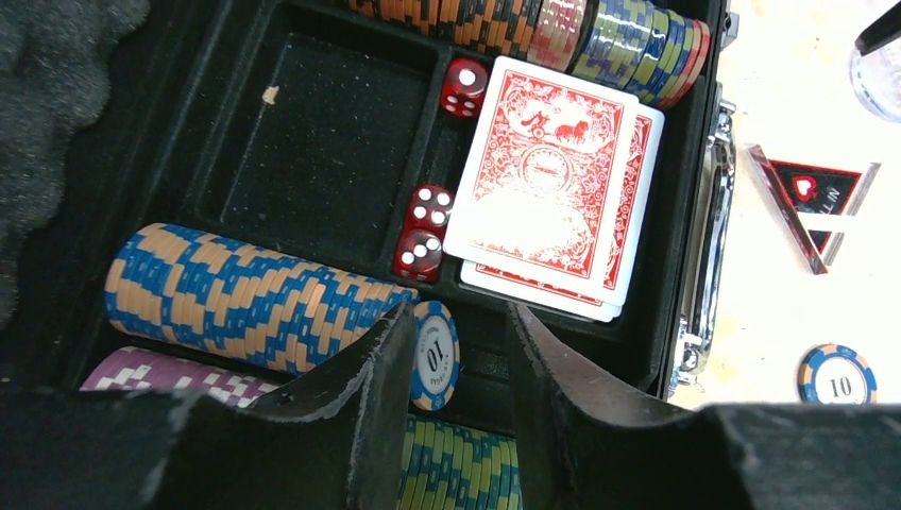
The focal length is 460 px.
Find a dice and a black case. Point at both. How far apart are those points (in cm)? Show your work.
Dice: at (468, 73), depth: about 18.9 cm
Black case: at (289, 175), depth: about 19.2 cm
Gap in the image plane: about 8.5 cm
Depth gap = 19.2 - 18.9 = 0.3 cm
Straight-line distance = sqrt(gap in the image plane^2 + depth gap^2) = sqrt(8.5^2 + 0.3^2) = 8.5 cm
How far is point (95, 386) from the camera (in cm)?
13.5
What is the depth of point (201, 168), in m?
0.169
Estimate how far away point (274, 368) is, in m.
0.152
